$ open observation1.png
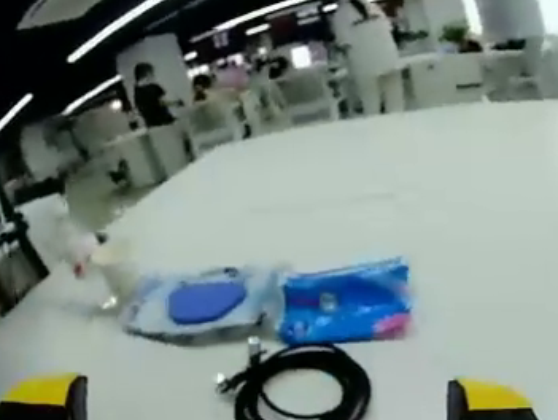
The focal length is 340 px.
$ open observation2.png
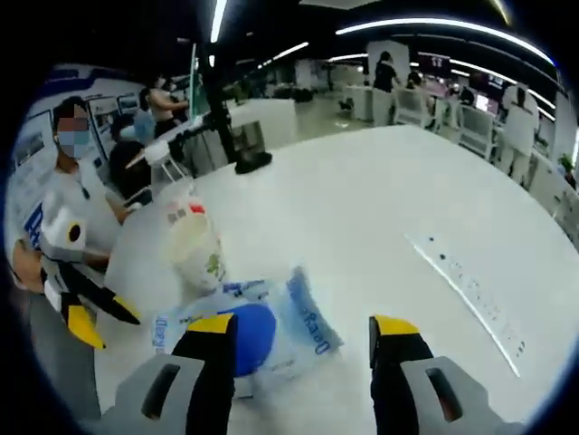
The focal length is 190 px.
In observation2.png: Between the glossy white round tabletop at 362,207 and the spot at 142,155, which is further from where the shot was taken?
spot at 142,155

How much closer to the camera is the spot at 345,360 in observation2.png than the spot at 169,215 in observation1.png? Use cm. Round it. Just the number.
61

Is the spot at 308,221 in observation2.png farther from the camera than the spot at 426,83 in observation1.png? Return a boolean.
false

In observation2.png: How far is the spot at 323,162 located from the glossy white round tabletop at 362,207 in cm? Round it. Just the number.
19

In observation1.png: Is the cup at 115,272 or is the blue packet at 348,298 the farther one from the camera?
cup

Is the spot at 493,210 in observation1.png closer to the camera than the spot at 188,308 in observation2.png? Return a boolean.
false

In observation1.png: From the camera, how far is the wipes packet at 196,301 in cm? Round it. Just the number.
39

